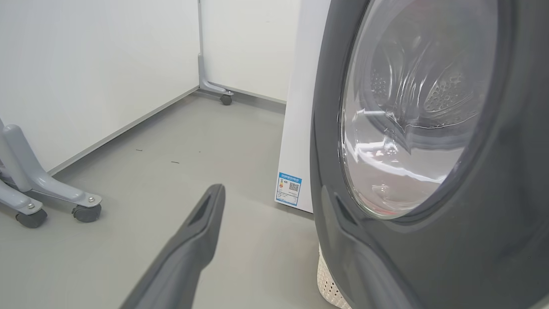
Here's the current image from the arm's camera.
Give me the range from the camera to pixel [250, 231].
1. 105 cm 2. 64 cm
2
Taking 39 cm as the threshold, is pixel [127, 154] beyond it from the camera?
1. No 2. Yes
2
the depth at pixel [121, 55]?
1. 18 cm 2. 38 cm 3. 78 cm
3
What depth would a depth sensor at the camera report for pixel [42, 179]?
1. 31 cm 2. 59 cm
2
What's the camera's distance to pixel [302, 222]?
1. 69 cm 2. 115 cm
1
Could you estimate how far pixel [141, 112] is from the camera?
1. 137 cm 2. 96 cm
2
Report the point-to-point distance between pixel [42, 179] and pixel [302, 222].
1. 67 cm 2. 43 cm
1
